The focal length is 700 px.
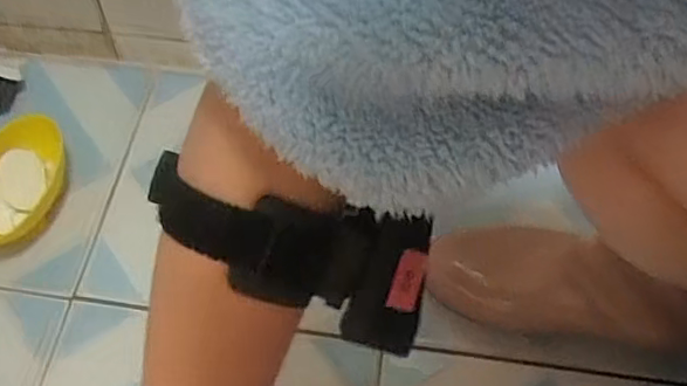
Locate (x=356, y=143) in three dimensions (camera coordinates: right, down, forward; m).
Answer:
(0.004, -0.014, 0.199)

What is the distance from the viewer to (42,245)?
571 mm

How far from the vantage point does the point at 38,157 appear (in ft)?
1.92

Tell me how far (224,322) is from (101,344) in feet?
1.07

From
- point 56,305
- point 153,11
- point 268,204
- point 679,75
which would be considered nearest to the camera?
point 679,75

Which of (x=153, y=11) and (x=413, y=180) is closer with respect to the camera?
(x=413, y=180)

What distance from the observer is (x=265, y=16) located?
0.19 metres

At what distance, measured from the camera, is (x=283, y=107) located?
0.20 metres

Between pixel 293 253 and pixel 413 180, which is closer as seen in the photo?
pixel 413 180

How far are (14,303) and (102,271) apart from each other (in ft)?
0.23

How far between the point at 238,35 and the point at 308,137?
0.113ft

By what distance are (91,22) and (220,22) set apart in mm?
500

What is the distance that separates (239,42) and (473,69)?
67 mm

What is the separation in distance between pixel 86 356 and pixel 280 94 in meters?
0.41

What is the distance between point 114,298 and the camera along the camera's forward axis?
55.6 centimetres

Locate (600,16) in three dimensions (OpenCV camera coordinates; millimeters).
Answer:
(57, -39, 158)

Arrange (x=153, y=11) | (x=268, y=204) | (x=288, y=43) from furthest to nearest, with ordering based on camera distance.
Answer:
1. (x=153, y=11)
2. (x=268, y=204)
3. (x=288, y=43)

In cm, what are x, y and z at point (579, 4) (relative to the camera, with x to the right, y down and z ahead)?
(5.3, -4.2, 15.9)

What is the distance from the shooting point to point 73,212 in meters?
0.59

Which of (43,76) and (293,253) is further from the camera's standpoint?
(43,76)

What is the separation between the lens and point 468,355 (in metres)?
0.54

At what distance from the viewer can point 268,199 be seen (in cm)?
23.9

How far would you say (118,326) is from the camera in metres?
0.54
